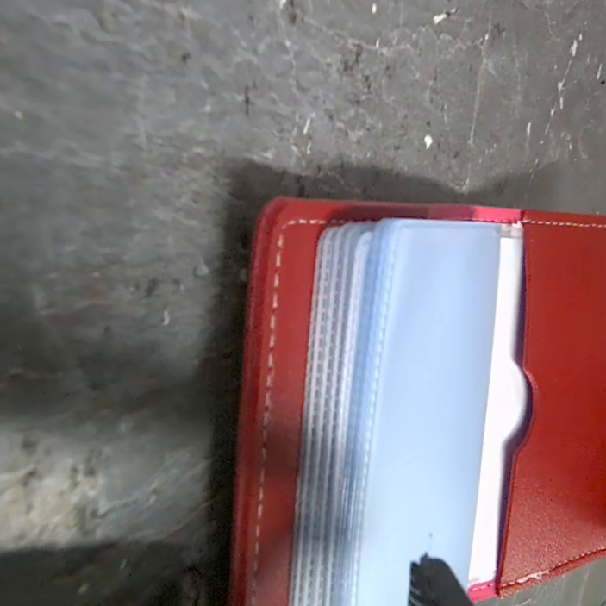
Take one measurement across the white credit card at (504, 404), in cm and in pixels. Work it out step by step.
True size ≈ 8.0 cm
Opposite edges: (487, 584), (521, 240)
Size in the image = √((521 - 487)² + (584 - 240)²) = 346 px
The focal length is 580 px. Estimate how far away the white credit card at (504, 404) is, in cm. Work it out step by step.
Distance from the camera = focal length · true size / size in the image = 580 · 8.0 / 346 = 13.4 cm
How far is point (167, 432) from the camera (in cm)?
8.7
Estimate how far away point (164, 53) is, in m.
0.078
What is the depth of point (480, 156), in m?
0.160
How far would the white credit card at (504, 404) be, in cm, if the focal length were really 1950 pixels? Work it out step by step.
Distance from the camera = focal length · true size / size in the image = 1950 · 8.0 / 346 = 45.1 cm
